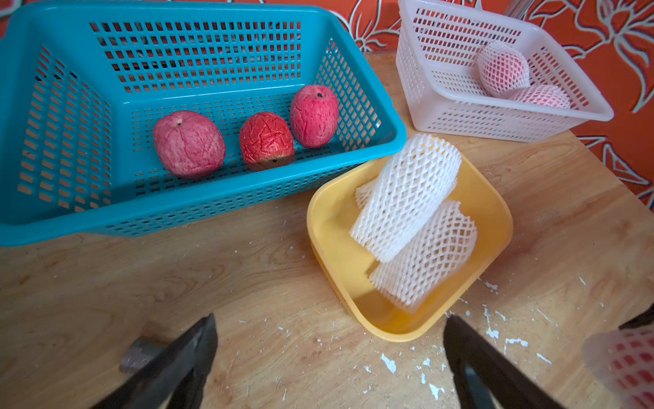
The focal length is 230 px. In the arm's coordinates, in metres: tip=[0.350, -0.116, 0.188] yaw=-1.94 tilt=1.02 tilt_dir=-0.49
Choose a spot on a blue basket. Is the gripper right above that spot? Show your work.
Blue basket: at (103, 65)
Spot straight below the gripper: (301, 338)
Error right in the picture ≈ -0.263 m
Error up in the picture ≈ 0.269 m
Picture right, in the arm's axes = (cos(yaw), sin(yaw)) = (cos(-1.94), sin(-1.94)) = (-0.361, -0.933)
Picture up, in the arm's axes = (-sin(yaw), cos(yaw)) = (0.933, -0.361)
Move = error right · picture right + error up · picture up = -0.263 · (-0.361, -0.933) + 0.269 · (0.933, -0.361) = (0.346, 0.148) m
Target = tip + move = (0.350, -0.116) + (0.346, 0.148) = (0.696, 0.032) m
Distance to move = √(0.346² + 0.148²) = 0.376 m
Lined up (within 0.02 m)? 0.376 ≥ 0.02, so no
